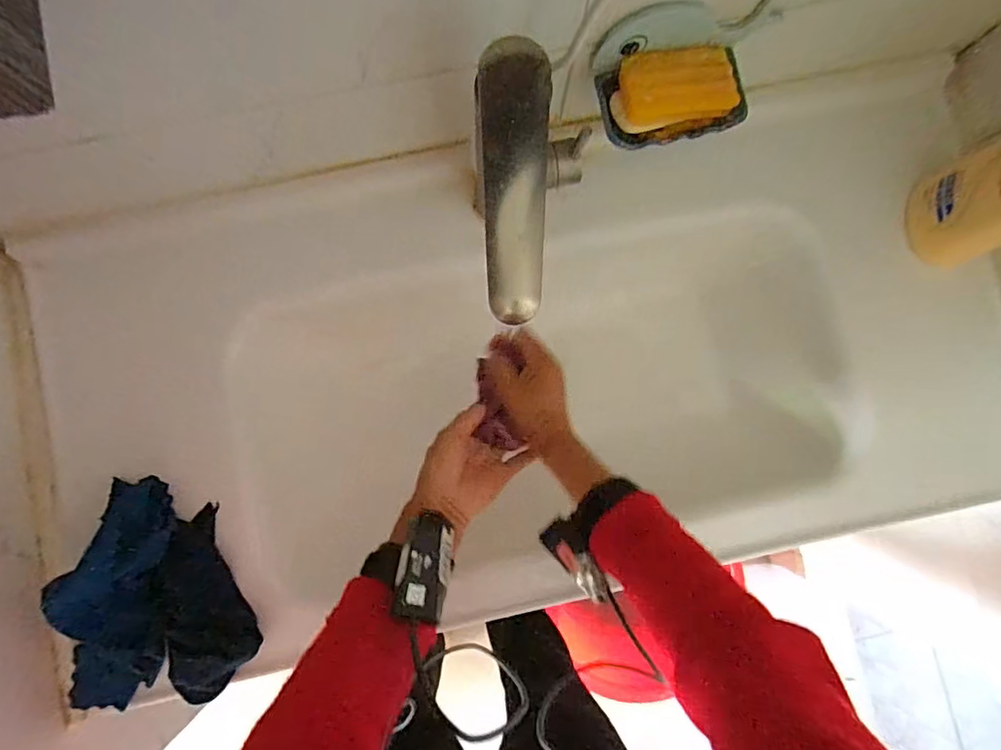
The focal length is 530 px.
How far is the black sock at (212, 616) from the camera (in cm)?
49.9
